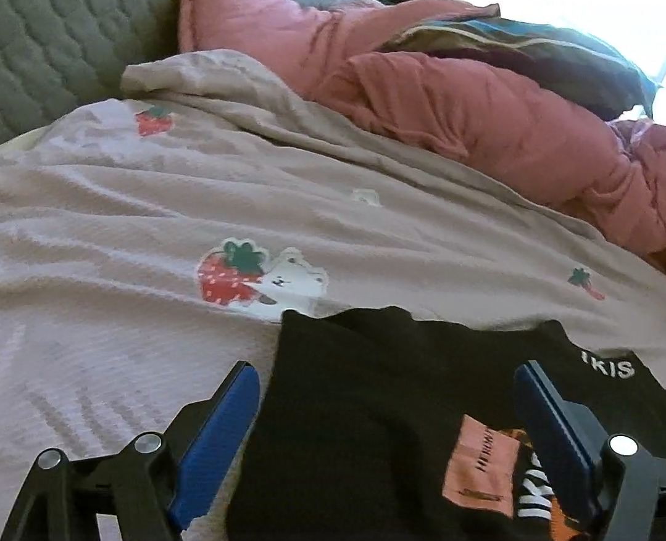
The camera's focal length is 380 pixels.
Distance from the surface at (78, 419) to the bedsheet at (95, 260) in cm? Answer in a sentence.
In the real scene, the bedsheet at (95, 260) and the surface at (78, 419) are separated by 11.5 centimetres, point to point.
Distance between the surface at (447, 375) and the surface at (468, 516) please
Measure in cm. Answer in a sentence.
In the real scene, the surface at (447, 375) and the surface at (468, 516) are separated by 10.8 centimetres, point to point.
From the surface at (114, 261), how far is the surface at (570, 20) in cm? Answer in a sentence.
The segment joining the surface at (114, 261) and the surface at (570, 20) has a length of 315.3 centimetres.
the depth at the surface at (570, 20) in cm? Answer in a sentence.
Along the camera's viewing axis, the surface at (570, 20) is 196.4 centimetres out.
